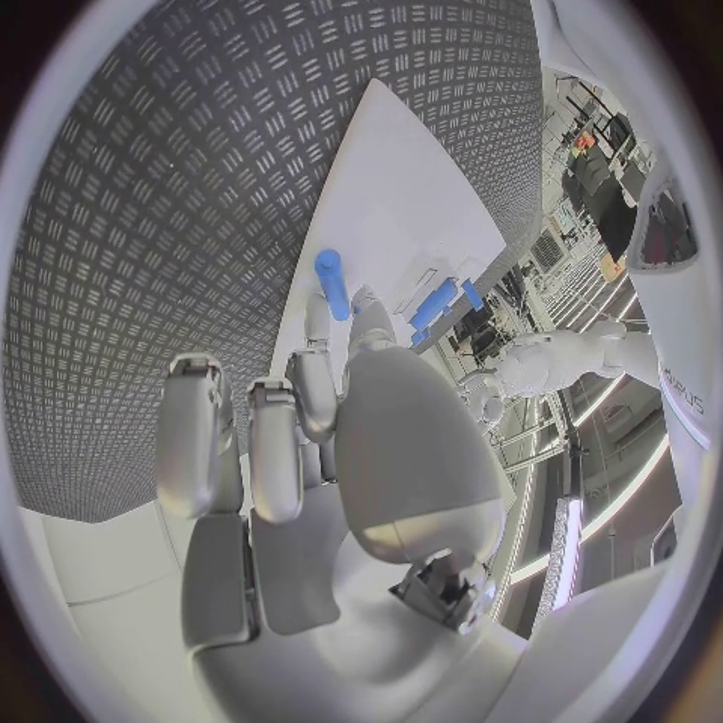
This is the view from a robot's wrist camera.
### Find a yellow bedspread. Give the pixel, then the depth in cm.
not in view

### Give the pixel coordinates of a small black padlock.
can't see any small black padlock

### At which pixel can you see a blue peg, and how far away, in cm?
<332, 282>, 11.3 cm

